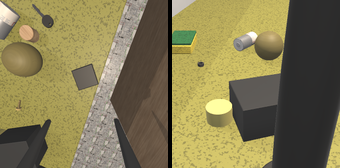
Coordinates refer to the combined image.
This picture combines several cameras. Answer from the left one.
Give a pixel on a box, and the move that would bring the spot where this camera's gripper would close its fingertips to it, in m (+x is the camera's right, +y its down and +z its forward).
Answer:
(15, 146), offset (-0.151, 0.098, 0.112)

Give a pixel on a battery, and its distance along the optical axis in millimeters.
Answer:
(1, 21), 186 millimeters

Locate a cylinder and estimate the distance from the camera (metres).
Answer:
(29,33), 0.193 metres

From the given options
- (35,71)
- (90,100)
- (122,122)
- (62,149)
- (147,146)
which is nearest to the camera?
(35,71)

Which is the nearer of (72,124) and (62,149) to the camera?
(72,124)

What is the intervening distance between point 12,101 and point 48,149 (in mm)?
175

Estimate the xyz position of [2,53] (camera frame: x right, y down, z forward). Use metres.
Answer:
(-0.137, -0.051, 0.168)

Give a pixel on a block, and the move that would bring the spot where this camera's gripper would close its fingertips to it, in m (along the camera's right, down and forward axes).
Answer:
(85, 77), offset (0.005, -0.055, 0.076)

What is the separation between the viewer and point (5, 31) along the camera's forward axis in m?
0.200

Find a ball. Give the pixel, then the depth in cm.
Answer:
[22, 59], 16.6 cm

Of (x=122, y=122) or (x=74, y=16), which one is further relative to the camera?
(x=122, y=122)

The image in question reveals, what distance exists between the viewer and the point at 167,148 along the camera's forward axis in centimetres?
32.3

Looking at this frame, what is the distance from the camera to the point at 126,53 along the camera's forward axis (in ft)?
3.415

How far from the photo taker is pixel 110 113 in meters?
1.235

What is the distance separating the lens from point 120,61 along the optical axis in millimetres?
1067

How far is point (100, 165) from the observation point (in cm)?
145.6

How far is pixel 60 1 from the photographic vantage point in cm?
19.4

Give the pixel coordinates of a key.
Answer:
(44, 18)

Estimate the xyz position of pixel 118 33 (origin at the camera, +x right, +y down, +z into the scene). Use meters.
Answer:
(0.385, -0.560, 1.003)

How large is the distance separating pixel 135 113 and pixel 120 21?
3.156ft

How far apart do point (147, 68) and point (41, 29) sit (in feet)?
2.097

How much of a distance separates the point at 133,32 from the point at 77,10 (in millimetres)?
1059

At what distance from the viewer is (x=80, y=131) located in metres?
0.262
